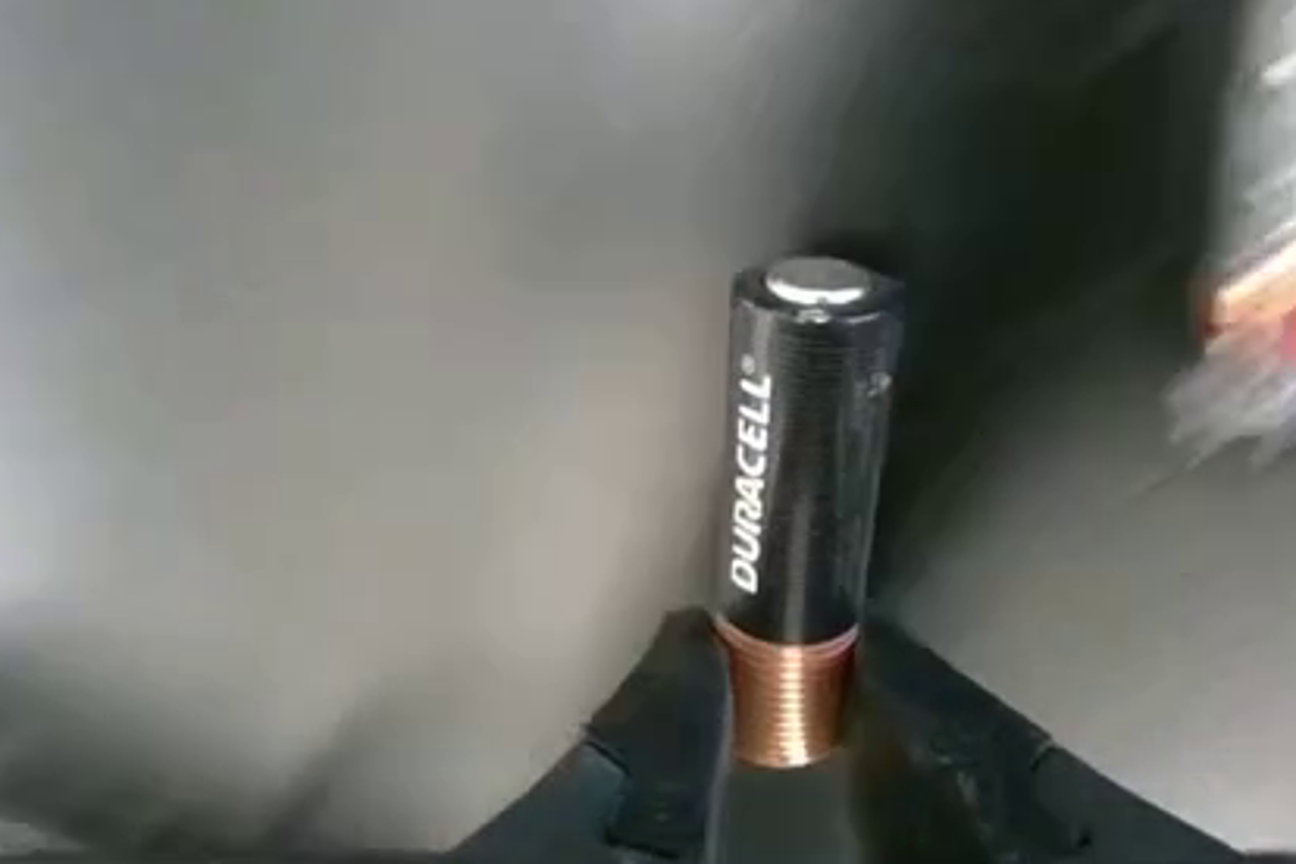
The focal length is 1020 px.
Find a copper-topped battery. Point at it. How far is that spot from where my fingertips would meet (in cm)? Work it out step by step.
Where the fingertips would meet: at (783, 676), depth: about 11.0 cm
Copper-topped battery: at (815, 311), depth: about 8.0 cm
Ahead = object depth - fingertip depth = 8.0 - 11.0 = -3.0 cm
Right of the fingertips: about 0.0 cm
Down from the fingertips: about -3.4 cm
Distance = sqrt(ahead^2 + right^2 + down^2) = sqrt((-3.0)^2 + 0.0^2 + (-3.4)^2) = 4.5 cm
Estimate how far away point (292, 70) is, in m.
0.091
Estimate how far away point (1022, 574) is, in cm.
10.6
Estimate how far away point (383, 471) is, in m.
0.112
